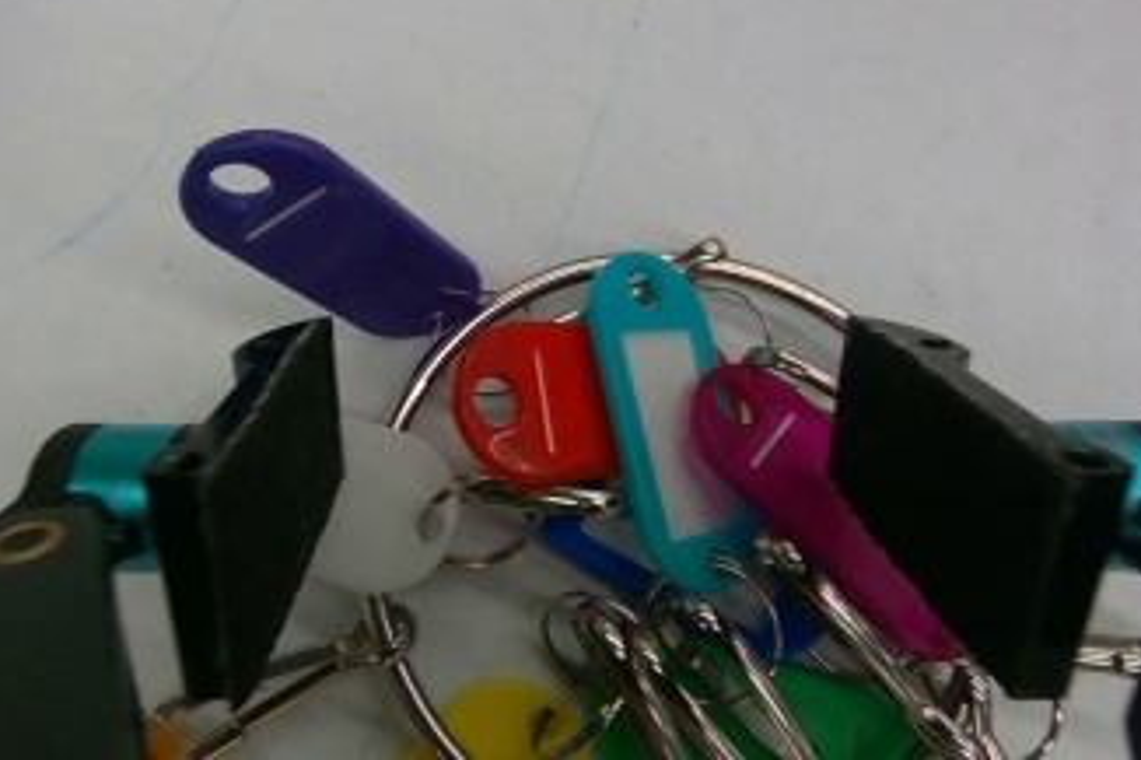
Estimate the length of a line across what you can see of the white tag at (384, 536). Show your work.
Actual size ≈ 2.2 cm
Opposite edges: (372, 593), (407, 436)
Apparent size = √((407 - 372)² + (593 - 436)²) = 161 px
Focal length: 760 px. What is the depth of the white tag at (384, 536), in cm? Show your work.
Depth = focal length · actual size / apparent size = 760 · 2.2 / 161 = 10.4 cm
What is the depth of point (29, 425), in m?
0.115
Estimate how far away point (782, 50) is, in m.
0.143
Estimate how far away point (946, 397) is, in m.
0.067
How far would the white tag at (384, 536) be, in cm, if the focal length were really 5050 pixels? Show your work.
Depth = focal length · actual size / apparent size = 5050 · 2.2 / 161 = 69.0 cm
